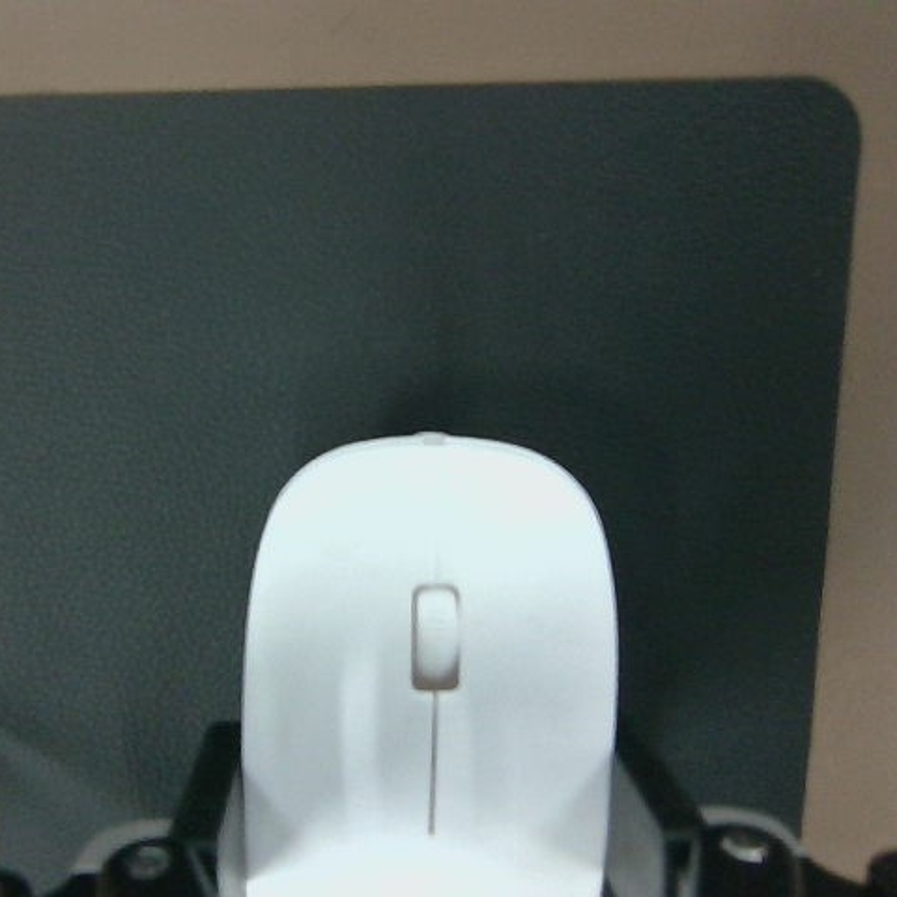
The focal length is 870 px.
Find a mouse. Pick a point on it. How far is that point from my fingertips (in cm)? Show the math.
Where the fingertips would meet: pixel (417, 761), depth ≈ 16.0 cm
Mouse: pixel (430, 677), depth ≈ 13.7 cm
Forward = object depth − fingertip depth = 13.7 − 16.0 = -2.3 cm
Right of the fingertips ≈ 0.0 cm
Down from the fingertips ≈ -2.1 cm
Distance = √(forward² + right² + down²) = √((-2.3)² + 0.0² + (-2.1)²) = 3.1 cm
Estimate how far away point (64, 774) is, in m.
0.175
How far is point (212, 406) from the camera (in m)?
0.161
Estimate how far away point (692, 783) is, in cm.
17.3
